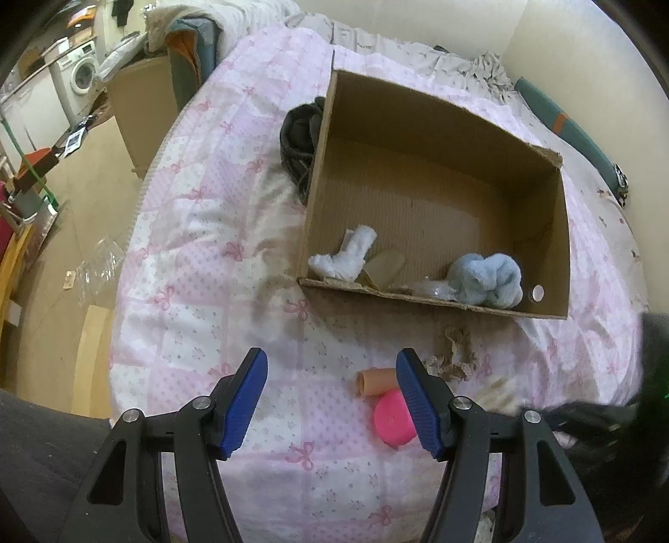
Operator: Could you estimate how far the surface at (335,192) is from the camera, in cm?
Robot: 26 cm
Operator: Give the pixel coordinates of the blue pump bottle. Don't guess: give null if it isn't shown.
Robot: null
Operator: Can you see the blue plush? Return a boolean.
Robot: true
